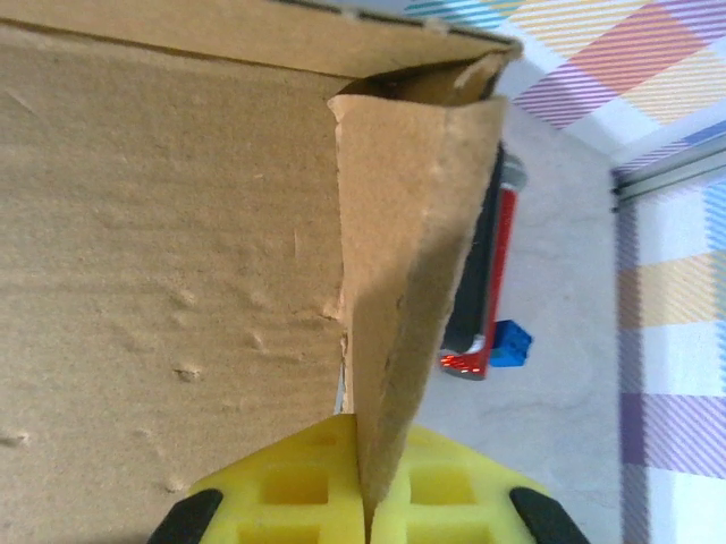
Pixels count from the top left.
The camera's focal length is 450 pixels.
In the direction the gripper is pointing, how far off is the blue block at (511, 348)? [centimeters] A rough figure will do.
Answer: About 26 cm along the axis.
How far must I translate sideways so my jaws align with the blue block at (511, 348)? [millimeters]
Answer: Looks like 134 mm to the right.
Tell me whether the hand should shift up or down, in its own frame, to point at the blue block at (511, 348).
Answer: You'd move down.
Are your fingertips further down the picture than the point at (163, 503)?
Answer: No.
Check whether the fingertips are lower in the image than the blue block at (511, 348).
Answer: Yes.
